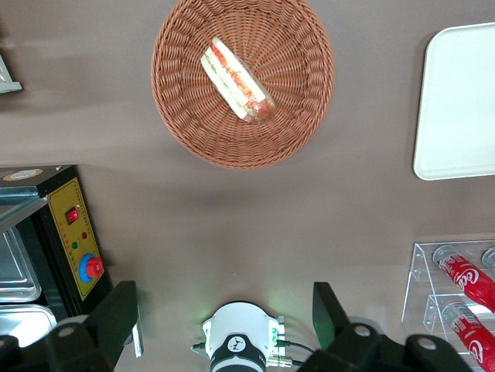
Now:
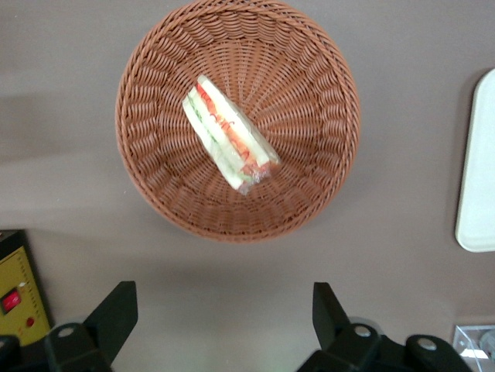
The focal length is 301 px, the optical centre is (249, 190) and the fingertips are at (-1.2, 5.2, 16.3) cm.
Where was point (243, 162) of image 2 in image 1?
[247, 99]
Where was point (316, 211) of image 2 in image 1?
[302, 144]
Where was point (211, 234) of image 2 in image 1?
[222, 162]
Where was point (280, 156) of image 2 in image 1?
[275, 102]
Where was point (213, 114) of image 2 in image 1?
[224, 66]
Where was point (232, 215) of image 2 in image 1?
[238, 149]
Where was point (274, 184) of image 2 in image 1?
[270, 125]
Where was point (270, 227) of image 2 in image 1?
[267, 157]
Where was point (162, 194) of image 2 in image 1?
[185, 132]
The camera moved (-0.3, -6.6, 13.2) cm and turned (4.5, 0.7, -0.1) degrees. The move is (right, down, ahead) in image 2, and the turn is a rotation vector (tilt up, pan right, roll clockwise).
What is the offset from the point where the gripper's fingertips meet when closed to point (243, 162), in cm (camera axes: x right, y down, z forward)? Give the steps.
Match in image 1: (247, 99)
Lens distortion: small
With the camera's turn undone = (247, 99) rotated by (-4.5, -0.7, 0.1) degrees = (244, 124)
Shift in y = 124 - 162 = -38 px
Pixels from centre = 124 - 190 = -66 px
Depth = (focal length * move down - pixels from centre * move ahead) / shift = (301 * (-6.6) - (-66) * 13.2) / (-38) = (-1986.6 - (-871.2)) / (-38) = -1115.4 / (-38) = 29.4 cm
Right of the camera = (x - centre x) * depth / focal length = (243 - 249) * 29.4 / 301 = -0.6 cm
Down from the camera = (y - centre y) * depth / focal length = (162 - 190) * 29.4 / 301 = -2.7 cm
From the fingertips = (right, down, depth) - fingertips = (-0.6, -2.7, 29.4) - (-1.2, 5.2, 16.3) = (0.6, -7.9, 13.1) cm
Between the fingers? no
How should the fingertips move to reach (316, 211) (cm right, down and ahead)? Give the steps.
Match in image 1: (302, 144)
Lens distortion: small
With the camera's turn undone = (302, 144) rotated by (-4.5, -0.7, 0.1) degrees = (298, 168)
Shift in y = 168 - 211 = -43 px
Pixels from centre = 168 - 190 = -22 px
Depth = (focal length * move down - pixels from centre * move ahead) / shift = (301 * (-6.6) - (-22) * 13.2) / (-43) = (-1986.6 - (-290.4)) / (-43) = -1696.2 / (-43) = 39.4 cm
Right of the camera = (x - centre x) * depth / focal length = (316 - 249) * 39.4 / 301 = 8.8 cm
Down from the camera = (y - centre y) * depth / focal length = (211 - 190) * 39.4 / 301 = 2.7 cm
From the fingertips = (right, down, depth) - fingertips = (8.8, 2.7, 39.4) - (-1.2, 5.2, 16.3) = (10.0, -2.5, 23.1) cm
Between the fingers? no
